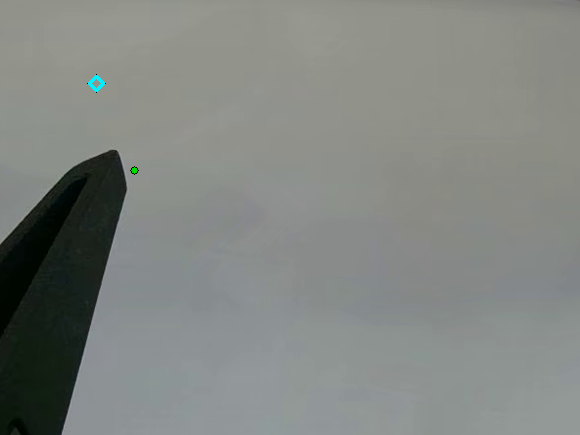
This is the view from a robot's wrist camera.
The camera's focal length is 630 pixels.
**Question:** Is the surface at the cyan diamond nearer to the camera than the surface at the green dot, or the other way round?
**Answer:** the surface at the green dot

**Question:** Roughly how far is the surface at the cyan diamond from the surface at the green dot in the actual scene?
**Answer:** 128 mm

